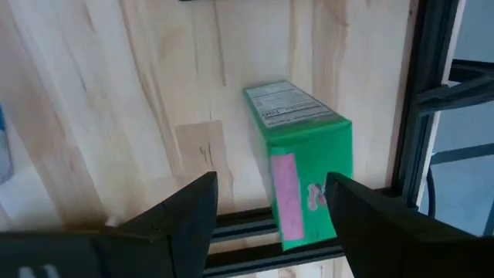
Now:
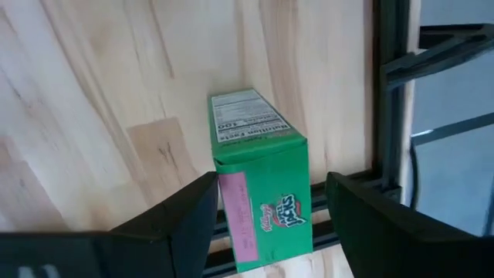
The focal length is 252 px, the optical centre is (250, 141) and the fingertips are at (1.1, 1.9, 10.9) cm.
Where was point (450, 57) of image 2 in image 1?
[481, 94]
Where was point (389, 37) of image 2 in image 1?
[426, 68]
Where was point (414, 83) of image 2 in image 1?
[439, 114]
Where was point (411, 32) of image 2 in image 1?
[446, 64]
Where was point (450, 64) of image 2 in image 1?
[478, 100]
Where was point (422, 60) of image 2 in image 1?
[455, 93]
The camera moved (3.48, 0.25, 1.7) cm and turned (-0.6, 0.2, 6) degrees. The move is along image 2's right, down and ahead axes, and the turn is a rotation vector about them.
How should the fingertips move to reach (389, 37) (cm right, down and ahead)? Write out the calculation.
Match in image 1: (426, 68)
Lens distortion: small
With the camera's turn undone = (426, 68) rotated by (0.6, -0.2, -6) degrees = (417, 47)
Disparity in x = 417 − 389 = 28 px
Pixels from centre = 417 − 250 = 167 px
Depth = (focal length × move right − pixels from centre × move ahead) / disparity = (252 × 3.48 − 167 × 1.7) / 28 = (876.96 − 283.9) / 28 = 593.06 / 28 = 21.2 cm
Right of the camera ≈ 11.8 cm
Down from the camera ≈ -8.9 cm
From the fingertips = (right, down, depth) − fingertips = (11.8, -8.9, 21.2) − (1.1, 1.9, 10.9) = (10.7, -10.8, 10.3) cm
Would closing now pinch that exact spot? no
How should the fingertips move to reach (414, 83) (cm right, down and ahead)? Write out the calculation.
Match in image 1: (439, 114)
Lens distortion: small, but the point shifts too little to triangulate reliably
Depth ≈ 23.6 cm
Right of the camera ≈ 15.5 cm
Down from the camera ≈ -5.5 cm
From the fingertips = (right, down, depth) − fingertips = (15.5, -5.5, 23.6) − (1.1, 1.9, 10.9) = (14.4, -7.4, 12.7) cm
Would closing now pinch that exact spot? no
